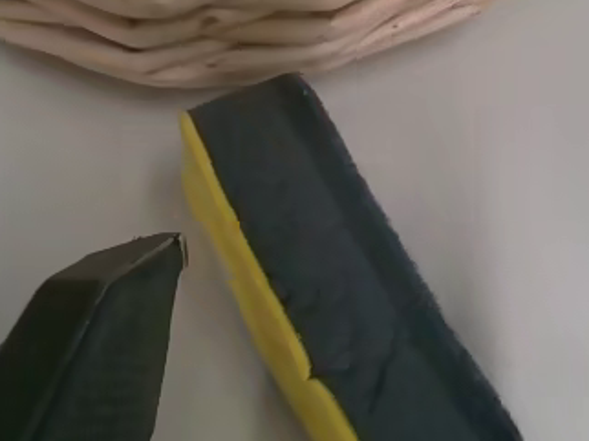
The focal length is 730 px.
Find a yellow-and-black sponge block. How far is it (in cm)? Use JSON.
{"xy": [341, 308], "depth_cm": 11.4}
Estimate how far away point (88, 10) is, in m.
0.124
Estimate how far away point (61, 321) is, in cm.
6.8
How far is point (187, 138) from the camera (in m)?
0.120
